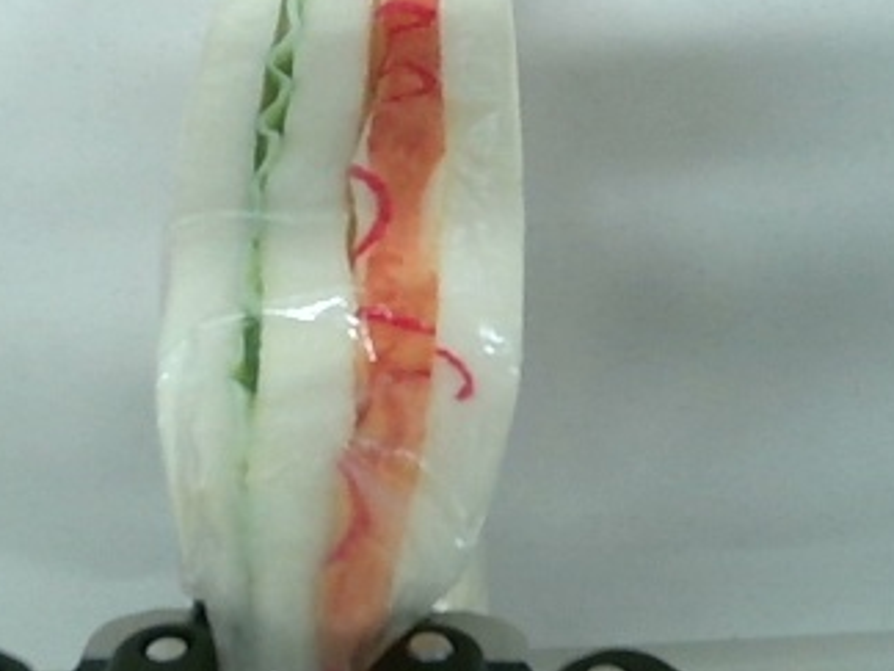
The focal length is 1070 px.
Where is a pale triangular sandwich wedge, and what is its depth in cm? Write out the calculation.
Location: (349, 374)
Edges: (155, 382), (517, 382)
Size in pixels = 517 − 155 = 362 px
Actual size ≈ 4.7 cm
Depth = focal length × actual size / size in pixels = 1070 × 4.7 / 362 = 13.9 cm
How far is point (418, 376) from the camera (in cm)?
13.7
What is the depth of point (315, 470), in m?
0.129
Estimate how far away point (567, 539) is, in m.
0.287
